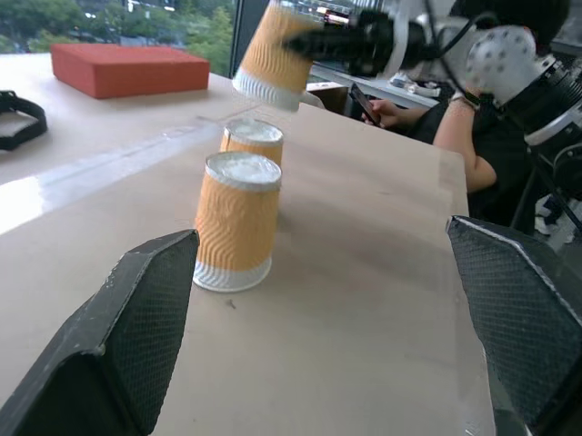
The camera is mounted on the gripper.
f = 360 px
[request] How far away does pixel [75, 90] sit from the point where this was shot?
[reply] 20.9 in.
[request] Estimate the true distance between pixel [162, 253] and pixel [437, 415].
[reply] 8.1 in.
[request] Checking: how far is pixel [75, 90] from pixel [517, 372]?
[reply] 24.9 in.
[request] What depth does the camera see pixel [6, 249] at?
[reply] 9.6 in.
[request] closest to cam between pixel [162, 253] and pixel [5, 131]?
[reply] Pixel [162, 253].
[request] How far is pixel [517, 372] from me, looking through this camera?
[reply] 2.8 in.
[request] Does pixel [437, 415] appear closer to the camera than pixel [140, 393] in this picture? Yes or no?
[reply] No.
